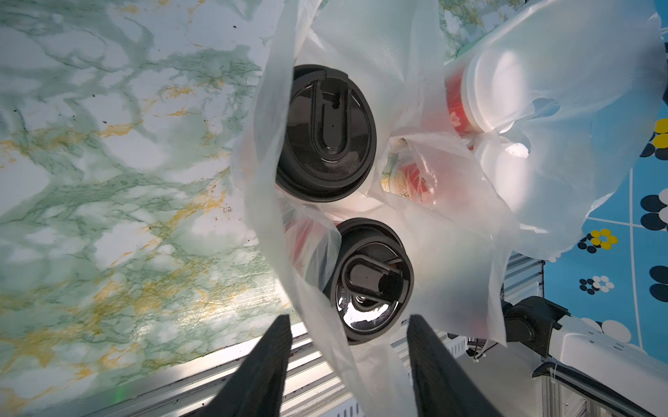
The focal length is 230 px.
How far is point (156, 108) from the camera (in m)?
0.252
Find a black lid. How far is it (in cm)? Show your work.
Pixel: (370, 285)
Endpoints: (327, 295), (407, 256)
Apparent span = sqrt((407 - 327)^2 + (295 - 256)^2) = 89 px
True span ≈ 6.8 cm
Depth = focal length * true span / apparent span = 230 * 6.8 / 89 = 17.6 cm
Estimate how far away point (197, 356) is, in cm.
27.3
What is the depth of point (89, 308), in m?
0.229
